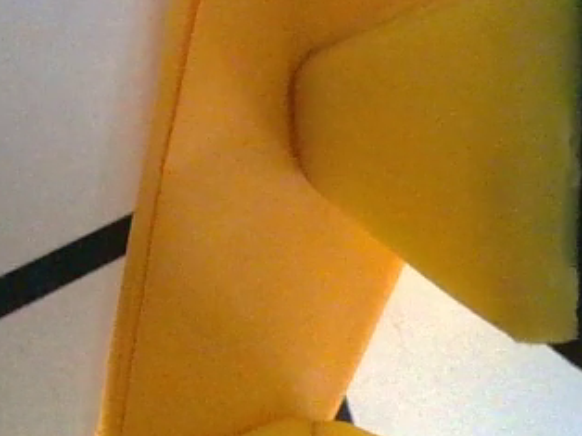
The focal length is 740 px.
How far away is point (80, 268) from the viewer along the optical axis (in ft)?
0.246

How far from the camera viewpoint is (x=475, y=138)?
6.2 cm

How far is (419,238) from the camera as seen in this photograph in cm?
7.2

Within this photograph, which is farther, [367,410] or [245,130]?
[367,410]

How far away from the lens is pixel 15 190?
0.070 meters

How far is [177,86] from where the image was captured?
77 mm

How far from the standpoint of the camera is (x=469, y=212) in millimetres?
65

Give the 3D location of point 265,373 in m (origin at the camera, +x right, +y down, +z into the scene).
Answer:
(-0.003, 0.019, 0.089)

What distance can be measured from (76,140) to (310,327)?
37 mm

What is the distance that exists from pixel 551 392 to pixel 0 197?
0.097m

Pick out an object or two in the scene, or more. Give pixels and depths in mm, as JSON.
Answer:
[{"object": "paper plane", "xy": [260, 23], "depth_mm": 79}]

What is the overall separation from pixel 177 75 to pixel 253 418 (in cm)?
4.2

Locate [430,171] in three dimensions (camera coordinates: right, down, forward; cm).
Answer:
(1.3, -0.4, 6.8)

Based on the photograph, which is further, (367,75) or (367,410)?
(367,410)

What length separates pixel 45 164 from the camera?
0.071 meters

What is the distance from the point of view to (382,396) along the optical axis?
103mm
